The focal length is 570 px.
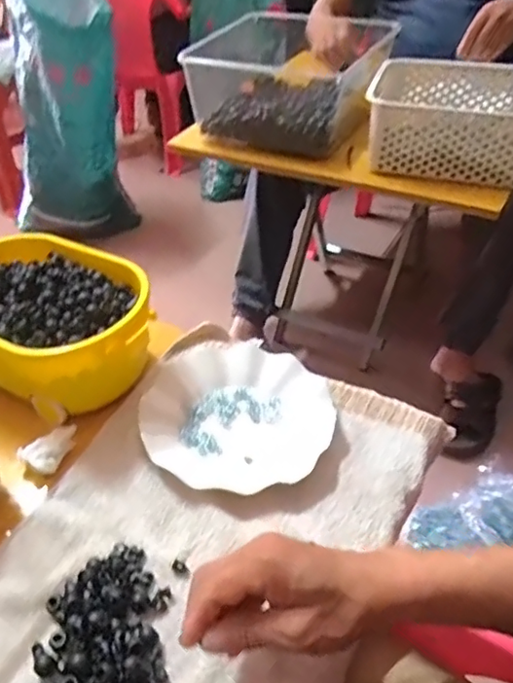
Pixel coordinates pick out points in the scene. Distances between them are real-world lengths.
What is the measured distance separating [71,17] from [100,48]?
158 millimetres

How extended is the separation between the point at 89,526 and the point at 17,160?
5.725 ft

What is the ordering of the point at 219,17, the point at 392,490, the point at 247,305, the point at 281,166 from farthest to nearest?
the point at 219,17 > the point at 247,305 > the point at 281,166 > the point at 392,490

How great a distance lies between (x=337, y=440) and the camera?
54.3 centimetres

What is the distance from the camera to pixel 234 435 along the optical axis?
547 mm

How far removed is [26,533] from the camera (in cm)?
45.5

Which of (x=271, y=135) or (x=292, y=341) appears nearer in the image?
(x=271, y=135)

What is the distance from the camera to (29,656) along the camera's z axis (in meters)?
0.377

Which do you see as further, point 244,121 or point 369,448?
point 244,121

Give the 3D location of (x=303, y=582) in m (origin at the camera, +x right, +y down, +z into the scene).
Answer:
(0.028, 0.141, 0.320)

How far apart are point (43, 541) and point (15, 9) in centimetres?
147.8

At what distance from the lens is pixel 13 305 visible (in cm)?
58.2

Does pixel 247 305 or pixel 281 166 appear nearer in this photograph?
pixel 281 166

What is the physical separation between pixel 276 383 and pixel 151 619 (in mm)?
272

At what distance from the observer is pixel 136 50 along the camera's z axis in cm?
198.8

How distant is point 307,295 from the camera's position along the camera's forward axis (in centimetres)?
175.5

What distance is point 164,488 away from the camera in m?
0.492

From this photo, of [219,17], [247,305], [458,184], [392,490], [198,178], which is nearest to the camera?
[392,490]

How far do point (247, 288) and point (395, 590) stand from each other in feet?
3.562

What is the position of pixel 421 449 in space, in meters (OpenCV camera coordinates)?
(0.152, 0.102, 0.534)

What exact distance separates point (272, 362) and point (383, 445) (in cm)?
14.2

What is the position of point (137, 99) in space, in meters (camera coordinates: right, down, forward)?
(-0.507, -1.003, 2.504)

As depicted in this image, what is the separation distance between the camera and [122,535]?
1.502 feet
